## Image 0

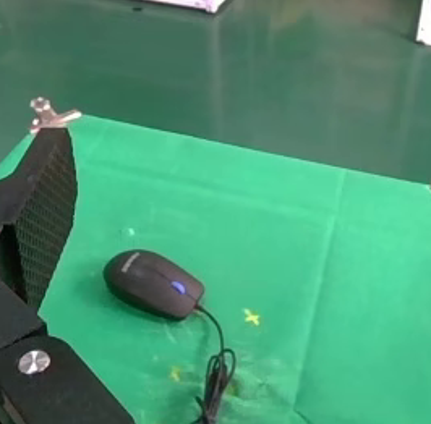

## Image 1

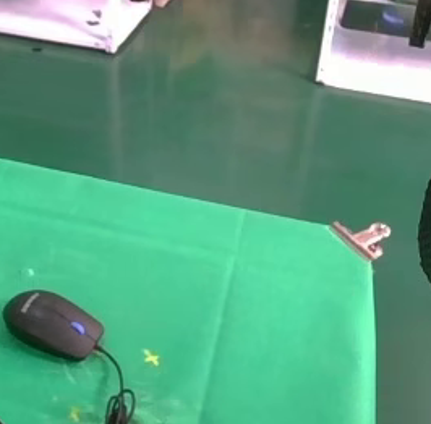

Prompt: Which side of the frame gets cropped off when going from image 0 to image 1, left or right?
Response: left

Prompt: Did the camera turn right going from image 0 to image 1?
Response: yes

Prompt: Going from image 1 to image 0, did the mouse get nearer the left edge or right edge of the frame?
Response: right edge

